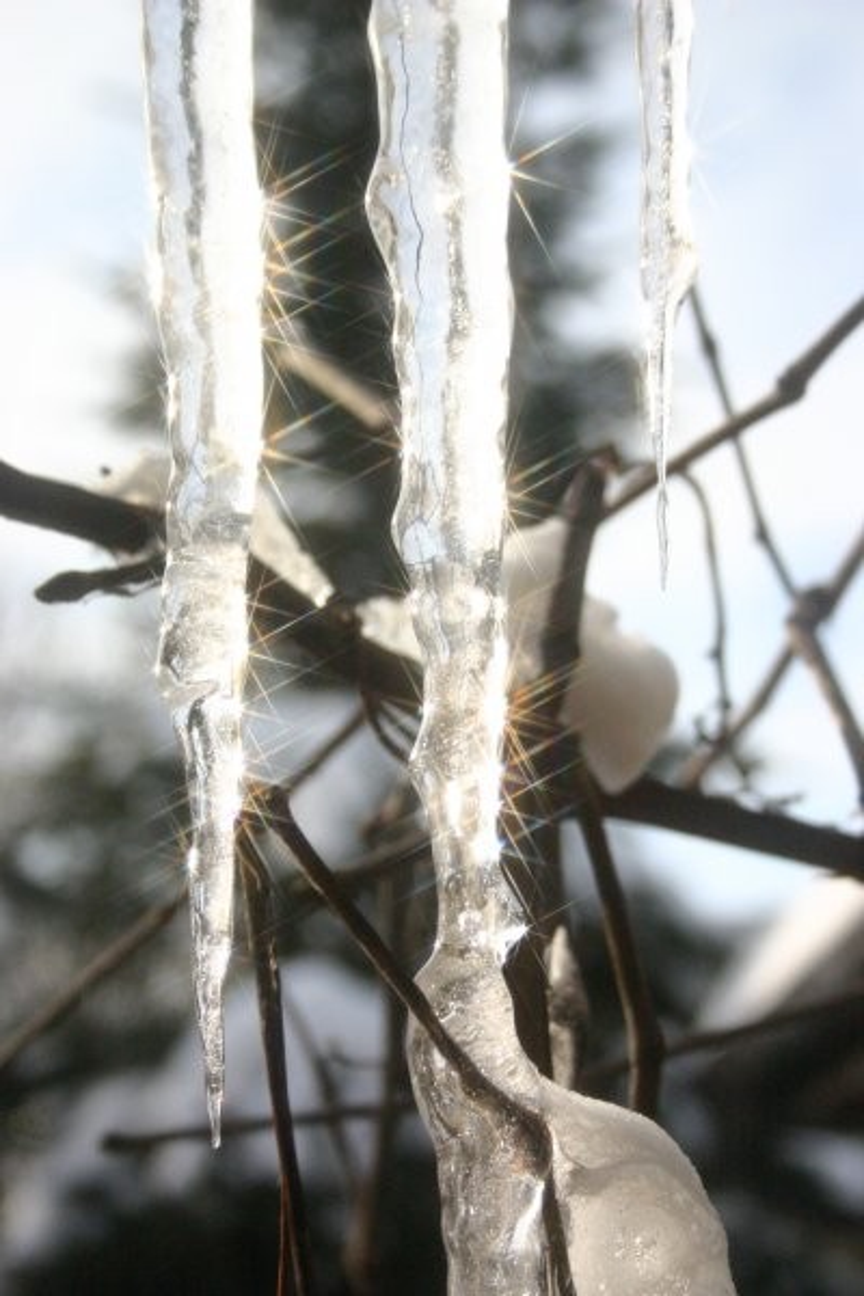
Q1. Which object lies further away from the lens, the clump of snow at (601, 675) or the thin twig at (424, 1014)? Return JSON.
A1. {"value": "clump of snow"}

Q2. How far would I have to move to get from the clump of snow at (601, 675) to the thin twig at (424, 1014) in a straight line? Answer in centimetres. A rough figure will do. Return JSON.
A2. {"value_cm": 31}

Q3. Give an estimate of the overall length of the clump of snow at (601, 675). Answer in centimetres. A rough figure will do. Return JSON.
A3. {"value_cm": 11}

Q4. At what distance from the camera does the bare branch at (277, 1070) appear? Answer in centimetres. A rough figure will do. Return JSON.
A4. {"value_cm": 68}

